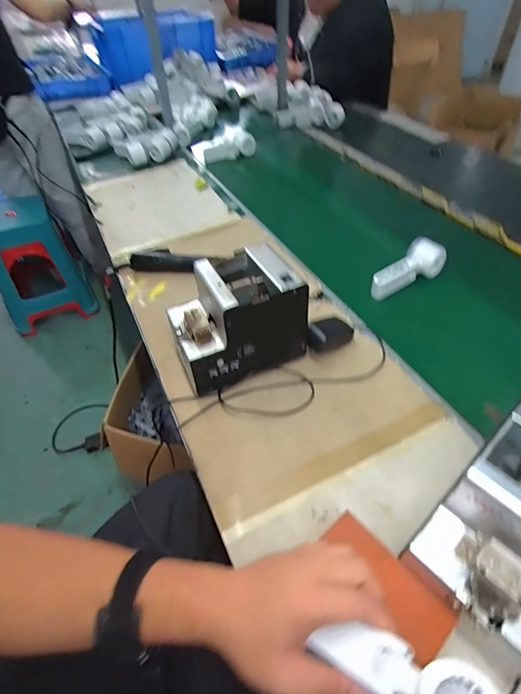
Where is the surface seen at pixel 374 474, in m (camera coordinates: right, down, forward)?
(0.142, 0.158, 0.480)

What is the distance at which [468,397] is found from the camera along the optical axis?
686 millimetres

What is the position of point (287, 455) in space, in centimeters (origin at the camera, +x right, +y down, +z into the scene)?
(3.5, 14.3, 50.7)

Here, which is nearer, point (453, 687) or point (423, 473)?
point (453, 687)

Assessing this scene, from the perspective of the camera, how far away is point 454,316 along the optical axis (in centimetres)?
71.2

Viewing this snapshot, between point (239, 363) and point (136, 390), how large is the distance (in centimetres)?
69.9

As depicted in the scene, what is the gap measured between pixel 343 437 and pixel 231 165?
3.776 ft

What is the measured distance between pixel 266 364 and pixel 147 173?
37.39 inches

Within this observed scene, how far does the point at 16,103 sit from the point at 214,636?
2.190 meters

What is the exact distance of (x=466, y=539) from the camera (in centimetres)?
34.7

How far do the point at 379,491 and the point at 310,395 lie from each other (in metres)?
0.163

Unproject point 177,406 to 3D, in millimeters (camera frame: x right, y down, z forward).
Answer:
(-123, 89, 572)

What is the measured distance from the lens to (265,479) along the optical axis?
0.483 m

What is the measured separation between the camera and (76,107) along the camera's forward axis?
7.020 ft

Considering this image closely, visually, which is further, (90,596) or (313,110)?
(313,110)

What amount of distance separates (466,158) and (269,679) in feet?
4.665

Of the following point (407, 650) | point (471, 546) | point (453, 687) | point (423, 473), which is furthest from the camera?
point (423, 473)

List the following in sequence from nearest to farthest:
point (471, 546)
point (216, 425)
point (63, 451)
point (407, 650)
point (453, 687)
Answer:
point (453, 687) → point (407, 650) → point (471, 546) → point (216, 425) → point (63, 451)

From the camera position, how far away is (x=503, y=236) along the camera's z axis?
34.00 inches

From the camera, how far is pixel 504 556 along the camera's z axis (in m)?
0.316

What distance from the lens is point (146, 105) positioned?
187.2 centimetres

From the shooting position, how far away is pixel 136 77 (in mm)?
2119

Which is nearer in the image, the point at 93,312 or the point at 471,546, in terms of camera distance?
the point at 471,546
